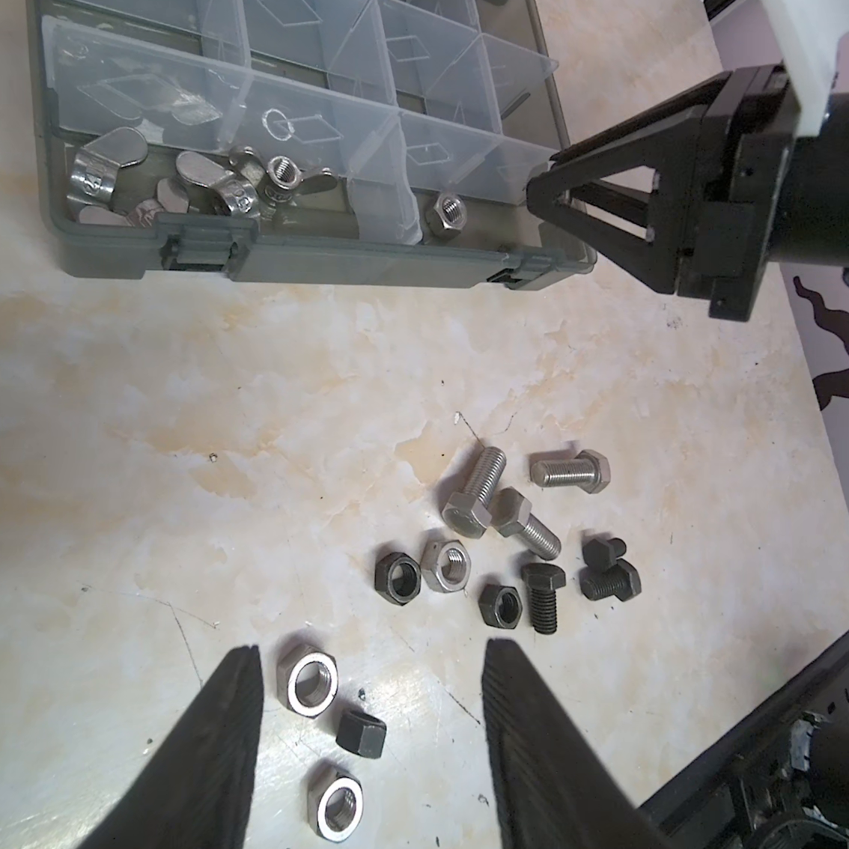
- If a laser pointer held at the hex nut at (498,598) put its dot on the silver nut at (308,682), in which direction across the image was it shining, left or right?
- Left
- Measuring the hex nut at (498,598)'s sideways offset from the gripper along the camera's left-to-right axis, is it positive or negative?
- Positive
